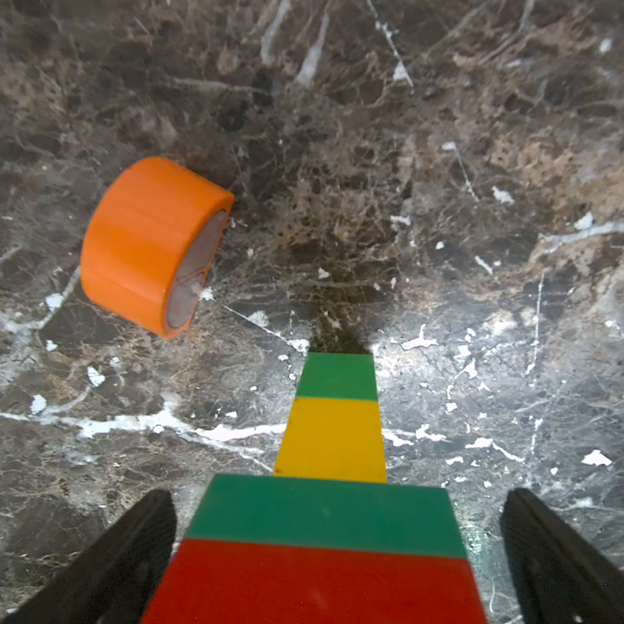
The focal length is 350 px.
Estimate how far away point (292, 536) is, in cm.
7.6
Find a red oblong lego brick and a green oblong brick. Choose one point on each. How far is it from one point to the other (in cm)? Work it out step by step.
Red oblong lego brick: pixel (226, 581), depth ≈ 6.7 cm
Green oblong brick: pixel (258, 510), depth ≈ 8.2 cm
Difference across the image ≈ 0.6 cm
Depth difference = 8.2 - 6.7 = 1.5 cm
Total distance = √(difference across the image² + depth difference²) = √(0.6² + 1.5²) = 1.6 cm
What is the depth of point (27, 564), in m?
0.222
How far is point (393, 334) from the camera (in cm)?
16.3
